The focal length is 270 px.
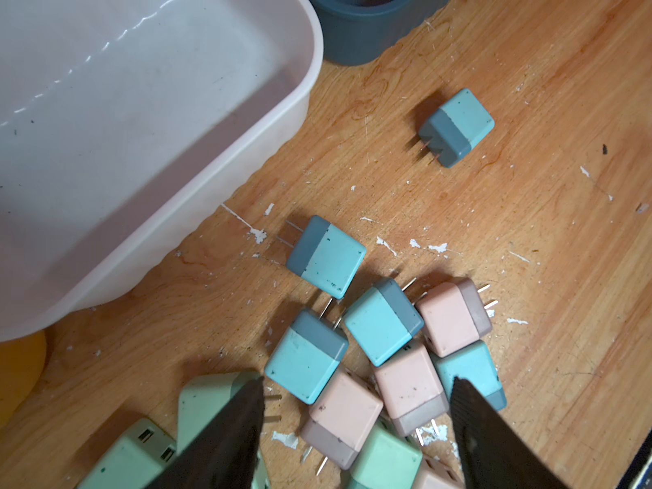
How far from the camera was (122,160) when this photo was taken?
214 mm

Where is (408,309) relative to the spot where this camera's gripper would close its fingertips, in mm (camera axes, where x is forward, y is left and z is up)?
(93, -48, 5)

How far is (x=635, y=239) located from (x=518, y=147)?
13.9 centimetres

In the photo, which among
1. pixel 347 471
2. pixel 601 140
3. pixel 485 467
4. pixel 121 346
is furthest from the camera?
pixel 601 140

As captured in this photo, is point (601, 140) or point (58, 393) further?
point (601, 140)

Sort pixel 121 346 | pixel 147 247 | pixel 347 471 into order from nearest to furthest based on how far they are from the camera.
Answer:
pixel 147 247, pixel 347 471, pixel 121 346

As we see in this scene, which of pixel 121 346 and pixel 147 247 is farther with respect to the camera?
pixel 121 346

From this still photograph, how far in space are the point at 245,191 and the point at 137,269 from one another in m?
0.084

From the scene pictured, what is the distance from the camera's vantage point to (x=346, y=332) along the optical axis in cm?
21.2

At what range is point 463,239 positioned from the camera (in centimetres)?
22.1

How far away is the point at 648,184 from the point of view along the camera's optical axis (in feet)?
0.759

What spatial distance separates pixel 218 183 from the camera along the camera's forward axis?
166 mm

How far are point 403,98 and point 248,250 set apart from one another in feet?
0.579

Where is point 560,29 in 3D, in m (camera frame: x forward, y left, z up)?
(0.243, -0.233, 0.200)

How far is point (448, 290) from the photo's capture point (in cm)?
19.2

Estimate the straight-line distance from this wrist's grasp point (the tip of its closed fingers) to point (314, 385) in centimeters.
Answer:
9.7

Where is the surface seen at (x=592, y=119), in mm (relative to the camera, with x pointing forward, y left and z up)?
(235, -258, 113)

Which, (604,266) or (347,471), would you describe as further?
(604,266)

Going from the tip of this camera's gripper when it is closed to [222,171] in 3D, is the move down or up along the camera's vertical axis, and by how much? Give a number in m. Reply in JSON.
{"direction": "up", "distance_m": 0.085}

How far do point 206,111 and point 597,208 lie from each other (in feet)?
1.142

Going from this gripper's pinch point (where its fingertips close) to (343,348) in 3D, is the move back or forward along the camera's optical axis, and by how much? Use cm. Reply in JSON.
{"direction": "forward", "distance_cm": 9.0}

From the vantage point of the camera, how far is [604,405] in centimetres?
21.3

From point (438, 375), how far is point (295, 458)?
11.7 cm

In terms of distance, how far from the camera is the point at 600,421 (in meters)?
0.212

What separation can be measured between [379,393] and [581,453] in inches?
7.07

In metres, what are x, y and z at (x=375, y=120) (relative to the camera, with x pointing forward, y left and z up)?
(0.228, -0.043, 0.099)

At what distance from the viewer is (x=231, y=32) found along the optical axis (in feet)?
0.735
